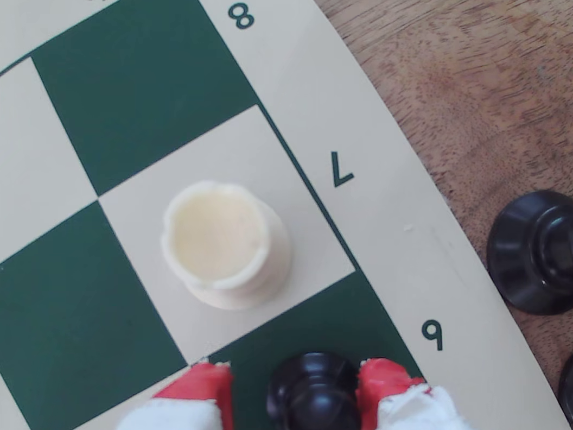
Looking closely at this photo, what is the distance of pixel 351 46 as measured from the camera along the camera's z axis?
13.4cm

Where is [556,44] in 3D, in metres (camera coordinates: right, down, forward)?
(0.059, -0.039, 0.133)

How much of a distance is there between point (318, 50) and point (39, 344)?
0.269ft

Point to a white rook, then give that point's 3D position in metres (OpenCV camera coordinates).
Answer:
(226, 245), at (-0.009, 0.004, 0.096)

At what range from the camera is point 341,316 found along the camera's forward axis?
12.5cm

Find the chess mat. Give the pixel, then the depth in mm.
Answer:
(418,257), 127 mm

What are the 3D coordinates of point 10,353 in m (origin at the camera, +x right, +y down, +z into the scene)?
(-0.057, 0.028, 0.125)

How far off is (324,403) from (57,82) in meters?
0.09

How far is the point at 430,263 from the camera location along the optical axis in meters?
0.13

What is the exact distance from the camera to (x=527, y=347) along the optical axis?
124 mm

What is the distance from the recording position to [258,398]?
0.12 meters

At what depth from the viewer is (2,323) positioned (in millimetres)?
125

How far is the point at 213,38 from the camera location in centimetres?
13.3

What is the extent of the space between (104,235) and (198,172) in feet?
0.07

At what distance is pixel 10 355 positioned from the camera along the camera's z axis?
124 millimetres
